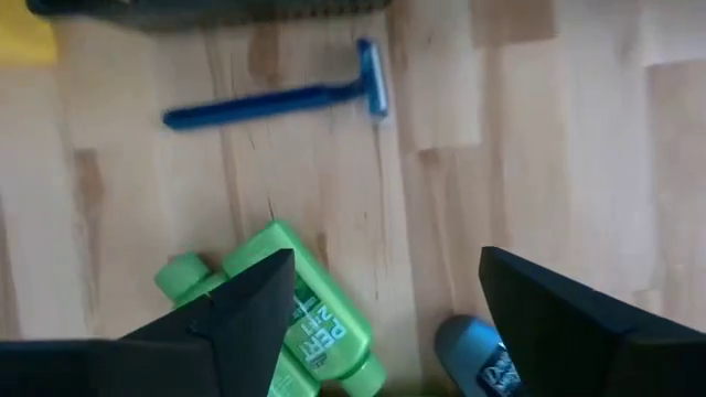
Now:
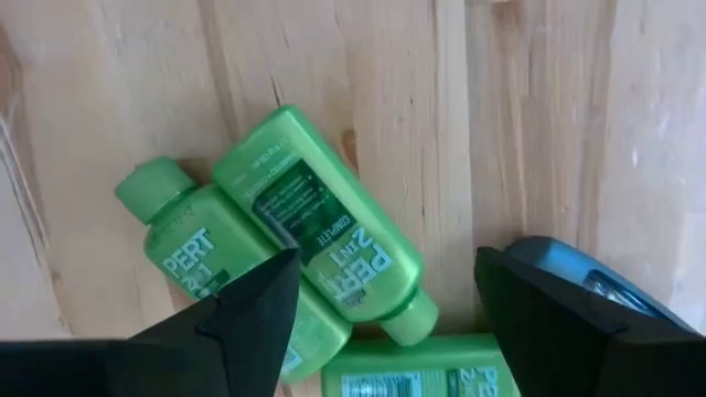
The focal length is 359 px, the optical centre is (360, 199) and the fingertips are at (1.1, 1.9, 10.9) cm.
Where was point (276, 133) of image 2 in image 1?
[267, 239]
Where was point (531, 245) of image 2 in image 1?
[458, 322]
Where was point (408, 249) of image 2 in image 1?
[361, 322]
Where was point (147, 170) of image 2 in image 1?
[178, 263]
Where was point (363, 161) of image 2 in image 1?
[331, 255]
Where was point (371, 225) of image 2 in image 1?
[331, 304]
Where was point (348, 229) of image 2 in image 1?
[314, 307]
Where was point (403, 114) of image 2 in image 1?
[359, 223]
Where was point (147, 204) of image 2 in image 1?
[175, 287]
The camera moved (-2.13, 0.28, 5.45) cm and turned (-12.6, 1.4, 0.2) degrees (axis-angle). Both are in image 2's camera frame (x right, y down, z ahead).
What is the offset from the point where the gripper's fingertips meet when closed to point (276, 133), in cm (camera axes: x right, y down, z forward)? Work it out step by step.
Same point in image 1: (267, 239)
Lens distortion: small
With the camera's turn undone = (267, 239) rotated by (12.6, -1.4, -0.2) degrees = (258, 160)
Disparity in y = 160 - 133 = 27 px
Pixels from centre = 160 - 199 = -39 px
Depth = (focal length * move down - pixels from centre * move ahead) / disparity = (359 * 0.28 - (-39) * 5.45) / 27 = (100.52 - (-212.55)) / 27 = 313.07 / 27 = 11.6 cm
Right of the camera = (x - centre x) * depth / focal length = (276 - 360) * 11.6 / 359 = -2.7 cm
Down from the camera = (y - centre y) * depth / focal length = (133 - 199) * 11.6 / 359 = -2.1 cm
From the fingertips = (right, down, depth) - fingertips = (-2.7, -2.1, 11.6) - (1.1, 1.9, 10.9) = (-3.8, -4.0, 0.7) cm
Between the fingers? no
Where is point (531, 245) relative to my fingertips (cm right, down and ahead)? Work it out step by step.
Same point in image 1: (458, 322)
Lens distortion: small
With the camera's turn undone = (458, 322) rotated by (12.6, -1.4, -0.2) degrees = (444, 238)
Disparity in x = 444 - 531 = -87 px
Pixels from centre = 444 - 360 = 84 px
Depth = (focal length * move right - pixels from centre * move ahead) / disparity = (359 * (-2.13) - 84 * 5.45) / (-87) = (-764.67 - 457.8) / (-87) = -1222.47 / (-87) = 14.1 cm
Right of the camera = (x - centre x) * depth / focal length = (531 - 360) * 14.1 / 359 = 6.7 cm
Down from the camera = (y - centre y) * depth / focal length = (245 - 199) * 14.1 / 359 = 1.8 cm
From the fingertips = (right, down, depth) - fingertips = (6.7, 1.8, 14.1) - (1.1, 1.9, 10.9) = (5.6, -0.1, 3.2) cm
Between the fingers? no
